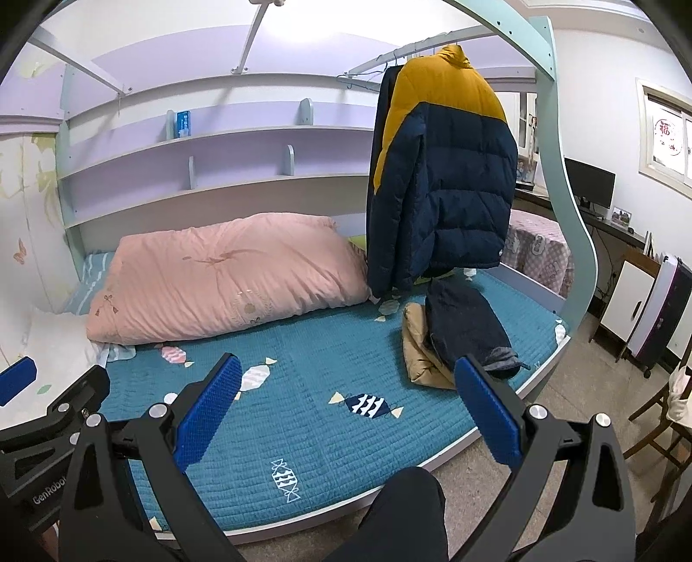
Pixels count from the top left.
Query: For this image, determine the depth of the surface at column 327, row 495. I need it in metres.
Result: 0.393
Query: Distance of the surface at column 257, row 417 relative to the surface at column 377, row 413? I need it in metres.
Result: 0.288
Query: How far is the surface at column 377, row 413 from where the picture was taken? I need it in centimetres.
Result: 57.4
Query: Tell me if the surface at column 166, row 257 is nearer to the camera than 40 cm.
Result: nope
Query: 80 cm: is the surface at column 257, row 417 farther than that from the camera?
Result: nope
